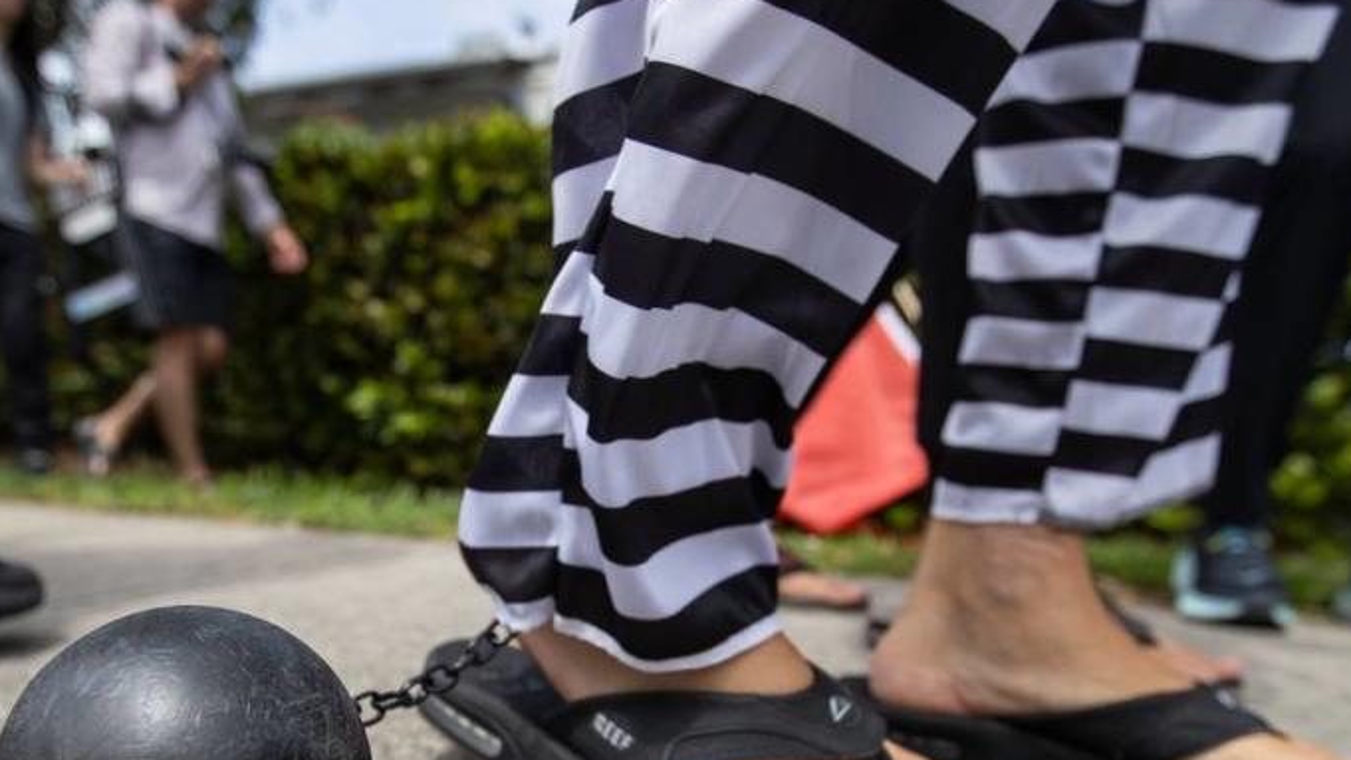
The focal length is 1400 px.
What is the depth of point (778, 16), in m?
0.561
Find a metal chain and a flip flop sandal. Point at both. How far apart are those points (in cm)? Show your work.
Metal chain: at (433, 677), depth: about 64.2 cm
Flip flop sandal: at (689, 743), depth: about 62.4 cm
Difference across the image: about 11.9 cm
Depth difference = 64.2 - 62.4 = 1.8 cm
Straight-line distance = sqrt(difference across the image^2 + depth difference^2) = sqrt(11.9^2 + 1.8^2) = 12.0 cm
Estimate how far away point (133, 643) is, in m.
0.507
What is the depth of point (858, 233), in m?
0.616
